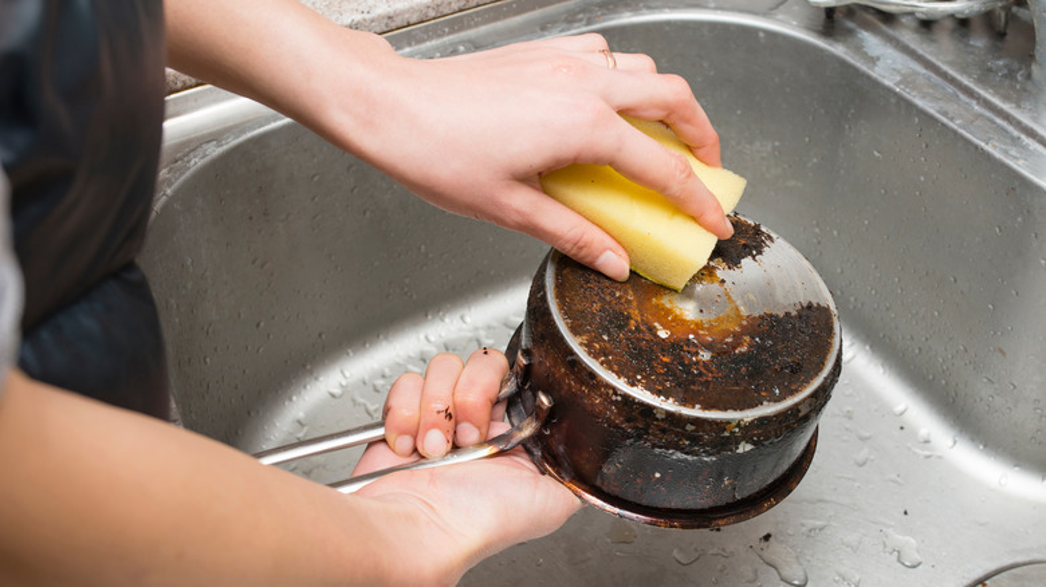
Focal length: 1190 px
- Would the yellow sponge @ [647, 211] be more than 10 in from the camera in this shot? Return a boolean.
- True
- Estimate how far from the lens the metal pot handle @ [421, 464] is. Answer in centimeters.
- Roughly 52.6 cm.
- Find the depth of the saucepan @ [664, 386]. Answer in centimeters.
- 48.4 cm from the camera.
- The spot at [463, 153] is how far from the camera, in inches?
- Maybe 19.7 in.
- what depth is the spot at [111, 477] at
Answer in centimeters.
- 32.6 cm, roughly.
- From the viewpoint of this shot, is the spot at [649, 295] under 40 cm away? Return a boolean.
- False
